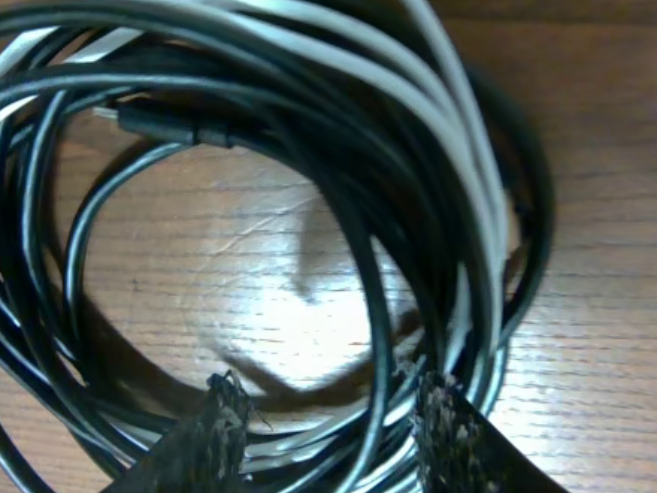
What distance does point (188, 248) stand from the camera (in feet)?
0.406

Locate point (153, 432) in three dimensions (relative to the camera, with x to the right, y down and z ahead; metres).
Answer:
(-0.048, 0.051, 0.132)

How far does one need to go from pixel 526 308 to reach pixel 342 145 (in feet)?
0.179

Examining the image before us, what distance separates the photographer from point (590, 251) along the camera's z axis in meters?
0.106

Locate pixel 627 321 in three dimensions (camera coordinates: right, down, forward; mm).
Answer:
(67, 17, 109)

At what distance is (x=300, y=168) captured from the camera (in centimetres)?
9.7

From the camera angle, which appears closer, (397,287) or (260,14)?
(260,14)

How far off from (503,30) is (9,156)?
115mm

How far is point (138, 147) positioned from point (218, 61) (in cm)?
3.7

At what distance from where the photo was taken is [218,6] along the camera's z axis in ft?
0.296

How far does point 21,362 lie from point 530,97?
139mm

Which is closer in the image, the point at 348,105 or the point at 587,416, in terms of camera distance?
the point at 348,105

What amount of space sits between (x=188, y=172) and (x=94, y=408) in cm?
7.1

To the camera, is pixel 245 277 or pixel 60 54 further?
pixel 245 277

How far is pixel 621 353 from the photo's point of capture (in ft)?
0.367

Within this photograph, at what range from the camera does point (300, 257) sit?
0.119 meters

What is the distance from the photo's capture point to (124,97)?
0.106m

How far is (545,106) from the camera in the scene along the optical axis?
0.098 metres

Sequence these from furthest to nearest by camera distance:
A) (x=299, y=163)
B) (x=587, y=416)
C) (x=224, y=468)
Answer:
(x=587, y=416) > (x=299, y=163) > (x=224, y=468)

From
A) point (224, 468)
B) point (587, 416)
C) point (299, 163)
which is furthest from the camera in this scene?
point (587, 416)

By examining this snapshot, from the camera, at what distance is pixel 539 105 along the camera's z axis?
98 mm

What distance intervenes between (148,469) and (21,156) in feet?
0.300

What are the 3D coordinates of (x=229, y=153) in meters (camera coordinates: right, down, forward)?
(-0.023, -0.022, 0.113)
